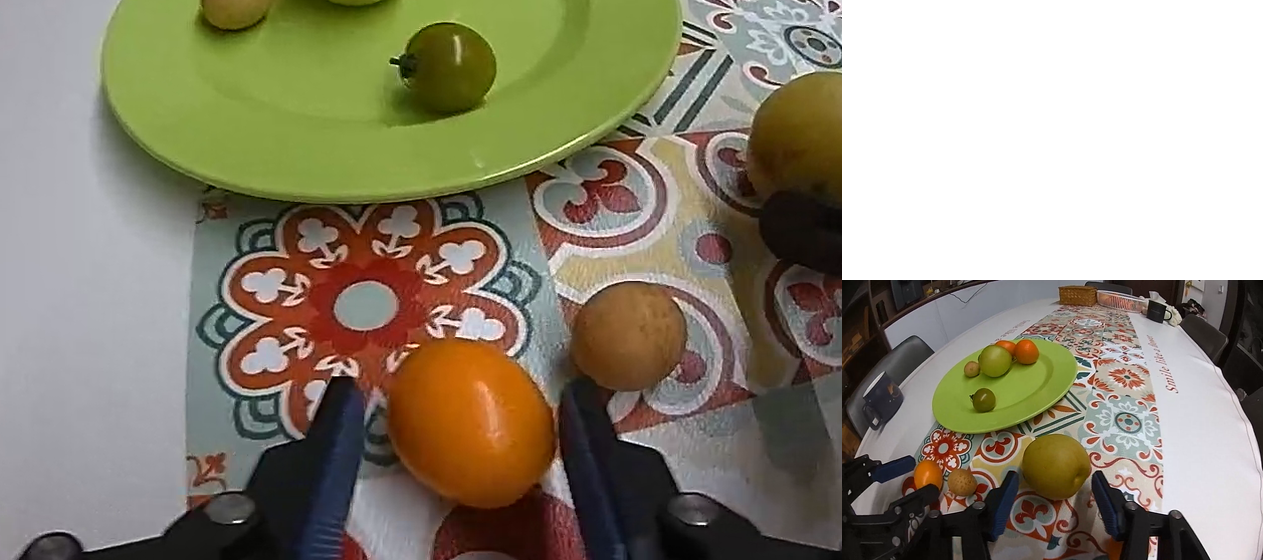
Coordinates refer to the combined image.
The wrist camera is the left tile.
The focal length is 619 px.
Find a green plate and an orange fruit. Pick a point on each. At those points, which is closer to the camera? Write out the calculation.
Green plate: pixel (568, 28), depth ≈ 21.3 cm
Orange fruit: pixel (473, 425), depth ≈ 11.1 cm
Depths: 11.1 < 21.3
Answer: orange fruit
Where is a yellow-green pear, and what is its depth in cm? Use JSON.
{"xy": [825, 144], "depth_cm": 14.1}
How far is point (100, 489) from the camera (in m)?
0.126
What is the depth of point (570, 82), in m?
0.185
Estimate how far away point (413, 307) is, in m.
0.158
